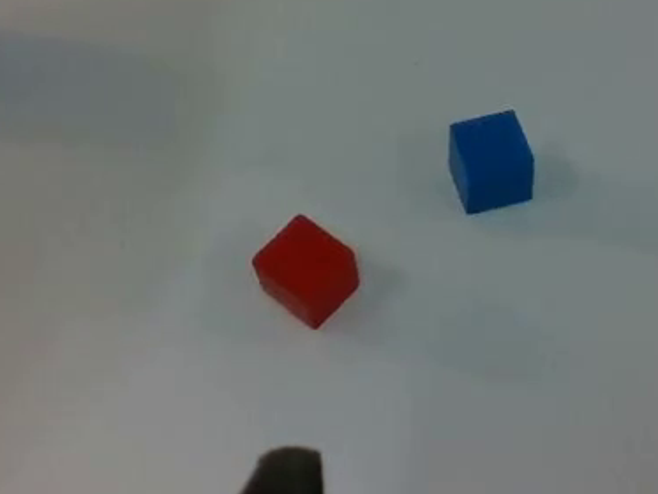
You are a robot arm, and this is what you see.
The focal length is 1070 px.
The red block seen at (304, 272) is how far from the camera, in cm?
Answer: 42.1 cm.
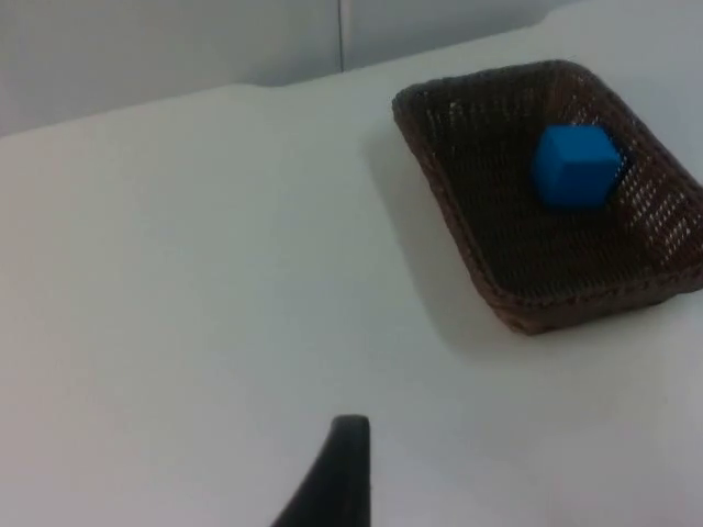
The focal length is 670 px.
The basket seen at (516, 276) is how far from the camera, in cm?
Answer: 53.3 cm.
